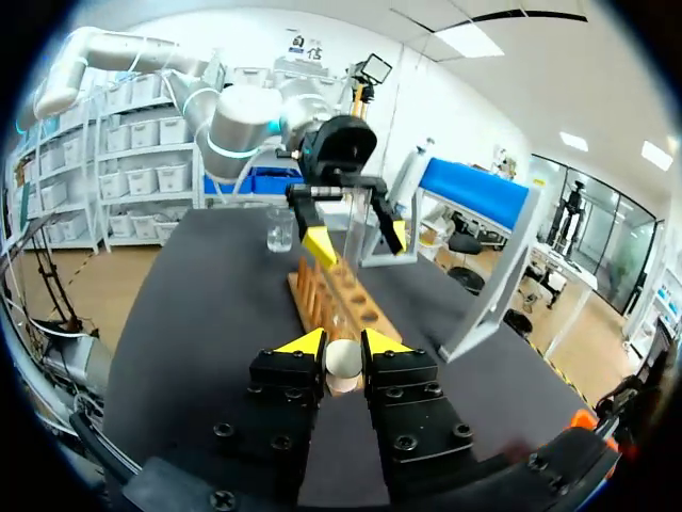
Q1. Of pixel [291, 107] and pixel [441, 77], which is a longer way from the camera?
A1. pixel [441, 77]

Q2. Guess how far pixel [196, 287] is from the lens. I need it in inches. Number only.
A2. 13.2

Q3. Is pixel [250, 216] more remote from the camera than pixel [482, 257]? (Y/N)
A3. N

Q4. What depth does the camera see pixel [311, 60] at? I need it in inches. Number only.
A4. 68.3

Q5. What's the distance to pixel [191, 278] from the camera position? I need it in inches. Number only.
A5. 13.7

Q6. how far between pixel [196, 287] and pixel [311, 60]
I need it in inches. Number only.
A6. 98.5

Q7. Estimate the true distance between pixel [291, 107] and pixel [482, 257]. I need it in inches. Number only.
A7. 131.7

